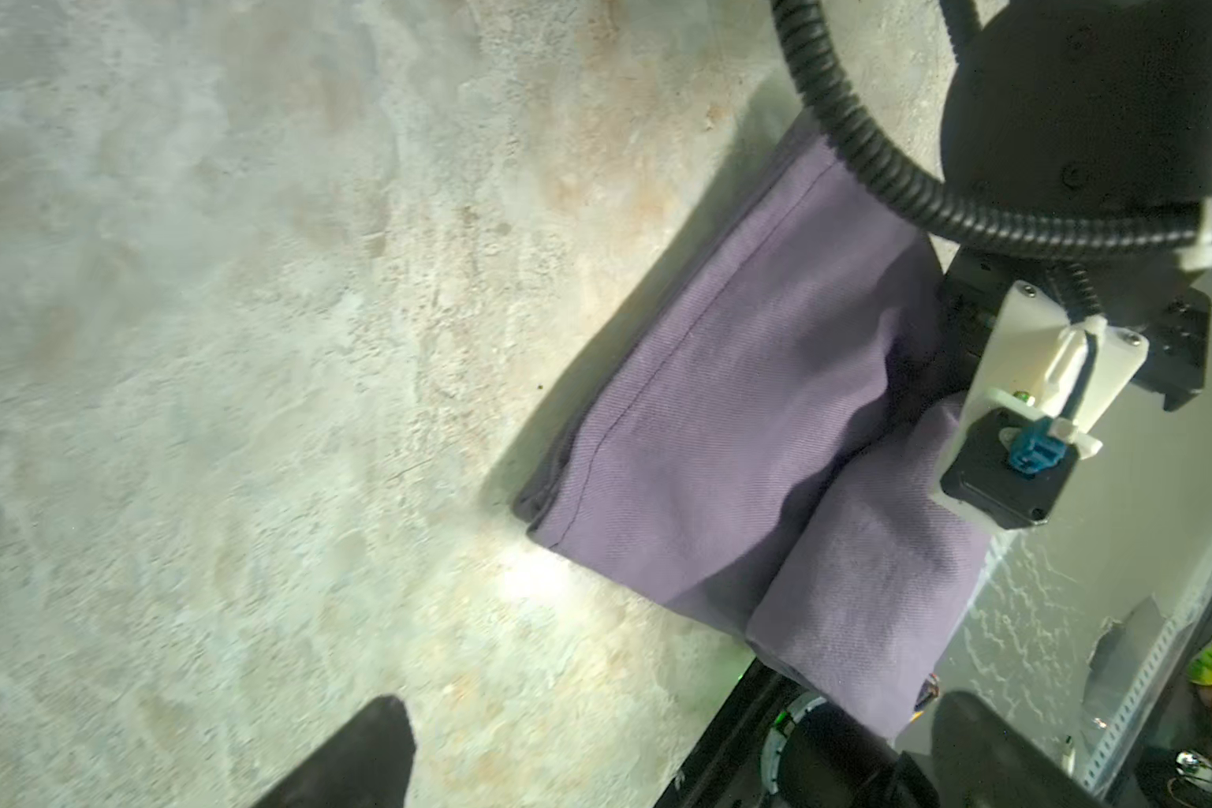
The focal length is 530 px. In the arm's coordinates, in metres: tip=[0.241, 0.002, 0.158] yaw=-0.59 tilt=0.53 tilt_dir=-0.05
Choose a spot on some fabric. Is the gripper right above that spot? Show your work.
Fabric: pixel (736, 478)
Where the gripper would land: (516, 465)
Offset right in the image ≈ 0.106 m
Offset up in the image ≈ -0.020 m
Image right, in the arm's axes = (cos(yaw), sin(yaw)) = (cos(-0.59), sin(-0.59)) = (0.831, -0.556)
Image up, in the arm's axes = (-sin(yaw), cos(yaw)) = (0.556, 0.831)
Move = offset right × image right + offset up × image up = 0.106 × (0.831, -0.556) + (-0.020) × (0.556, 0.831) = (0.077, -0.076) m
New position = tip + move = (0.241, 0.002) + (0.077, -0.076) = (0.318, -0.074) m
Distance to move = √(0.077² + (-0.076)²) = 0.108 m
Lined up (within 0.02 m)? 0.108 ≥ 0.02, so no
